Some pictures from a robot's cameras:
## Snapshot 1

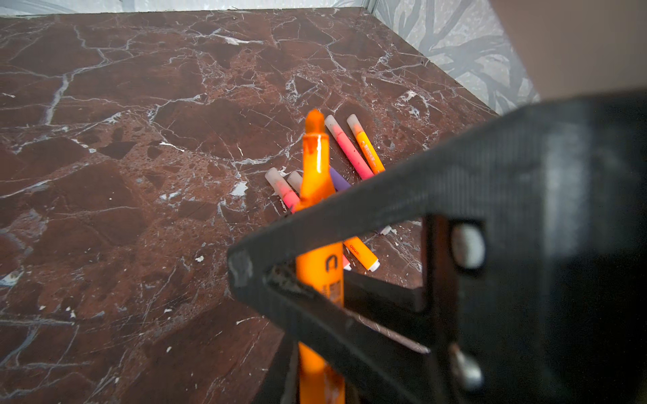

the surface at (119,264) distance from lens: 18.5 cm
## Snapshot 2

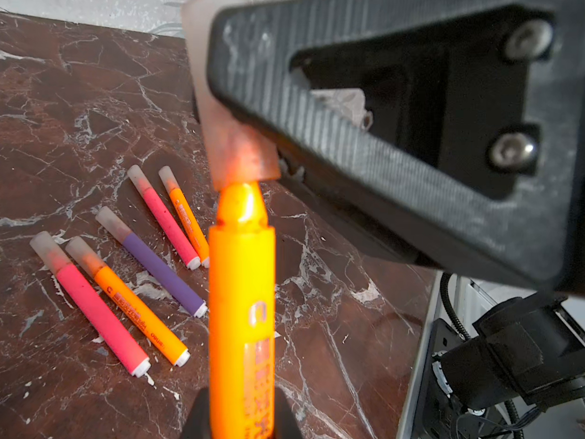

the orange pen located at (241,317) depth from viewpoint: 6.3 cm
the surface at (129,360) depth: 21.1 cm
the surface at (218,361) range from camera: 6.4 cm
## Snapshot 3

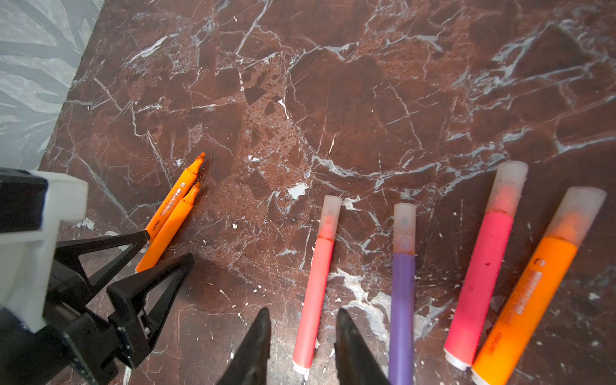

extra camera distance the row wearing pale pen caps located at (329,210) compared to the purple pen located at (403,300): 3.4 cm
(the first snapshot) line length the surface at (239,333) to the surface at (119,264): 11.2 cm
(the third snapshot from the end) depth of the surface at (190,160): 25.1 cm
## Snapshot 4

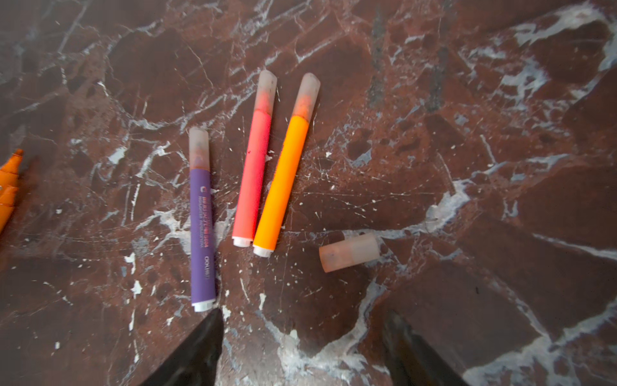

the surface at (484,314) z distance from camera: 12.2 cm
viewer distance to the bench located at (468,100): 15.2 cm
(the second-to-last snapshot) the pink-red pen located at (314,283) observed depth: 17.8 cm
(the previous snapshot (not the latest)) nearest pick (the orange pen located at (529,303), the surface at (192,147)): the orange pen located at (529,303)
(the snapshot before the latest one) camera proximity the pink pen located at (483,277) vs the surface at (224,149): the pink pen located at (483,277)
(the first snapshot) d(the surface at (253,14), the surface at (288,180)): 40.0 cm
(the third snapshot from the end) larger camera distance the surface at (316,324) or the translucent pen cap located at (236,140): the surface at (316,324)
